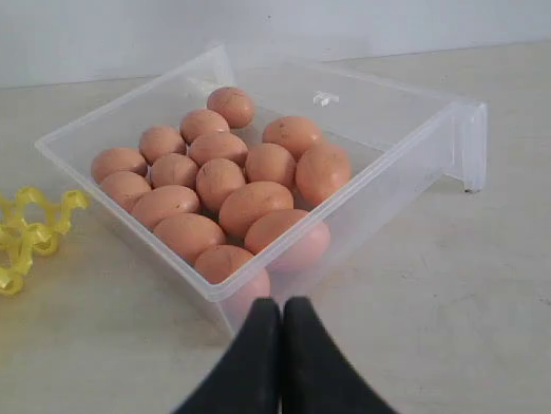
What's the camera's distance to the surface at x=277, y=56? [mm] 677 mm
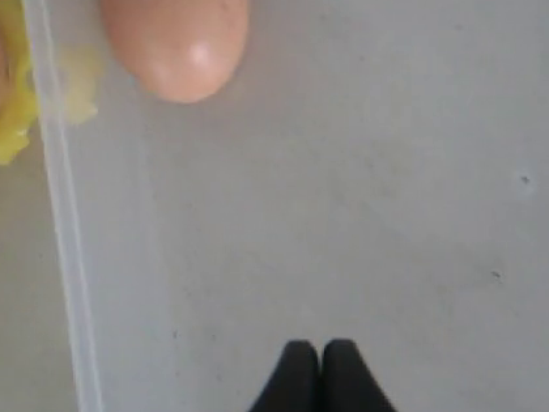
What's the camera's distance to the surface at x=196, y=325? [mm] 223 mm
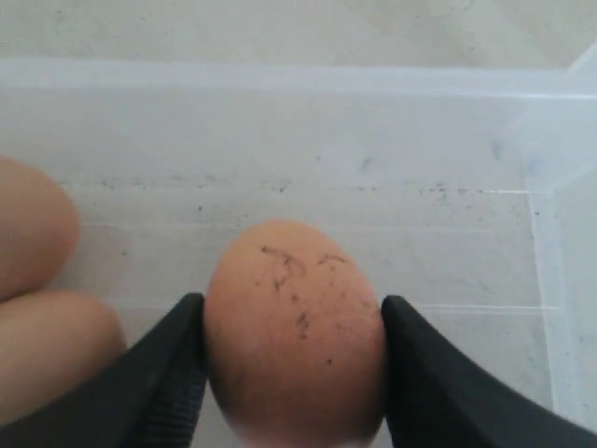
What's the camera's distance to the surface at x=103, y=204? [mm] 147 mm
